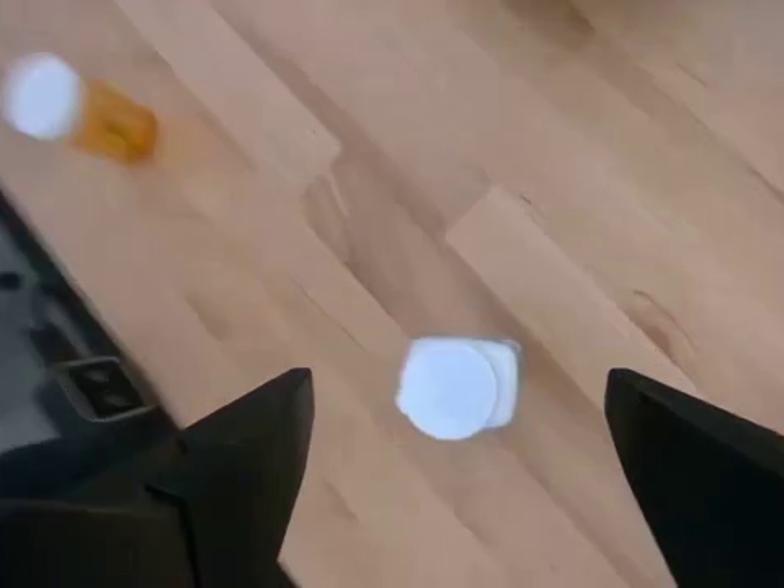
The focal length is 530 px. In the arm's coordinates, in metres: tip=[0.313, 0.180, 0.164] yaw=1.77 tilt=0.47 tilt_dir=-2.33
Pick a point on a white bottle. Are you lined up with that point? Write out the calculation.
White bottle: pixel (456, 387)
Where the gripper would land: (530, 340)
Error right in the image ≈ -0.021 m
Error up in the image ≈ -0.014 m
Image right, in the arm's axes = (cos(yaw), sin(yaw)) = (cos(1.77), sin(1.77)) = (-0.198, 0.980)
Image up, in the arm's axes = (-sin(yaw), cos(yaw)) = (-0.980, -0.198)
Move = error right × image right + error up × image up = -0.021 × (-0.198, 0.980) + (-0.014) × (-0.980, -0.198) = (0.018, -0.018) m
Target = tip + move = (0.313, 0.180) + (0.018, -0.018) = (0.331, 0.162) m
Length of the move = √(0.018² + (-0.018)²) = 0.025 m
Lined up (within 0.02 m)? 0.025 ≥ 0.02, so no
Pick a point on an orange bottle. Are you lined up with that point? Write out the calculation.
Orange bottle: pixel (74, 108)
Where the gripper would land: (530, 340)
Error right in the image ≈ -0.234 m
Error up in the image ≈ 0.124 m
Image right, in the arm's axes = (cos(yaw), sin(yaw)) = (cos(1.77), sin(1.77)) = (-0.198, 0.980)
Image up, in the arm's axes = (-sin(yaw), cos(yaw)) = (-0.980, -0.198)
Move = error right × image right + error up × image up = -0.234 × (-0.198, 0.980) + 0.124 × (-0.980, -0.198) = (-0.075, -0.254) m
Target = tip + move = (0.313, 0.180) + (-0.075, -0.254) = (0.238, -0.074) m
Length of the move = √((-0.075)² + (-0.254)²) = 0.265 m
Lined up (within 0.02 m)? 0.265 ≥ 0.02, so no
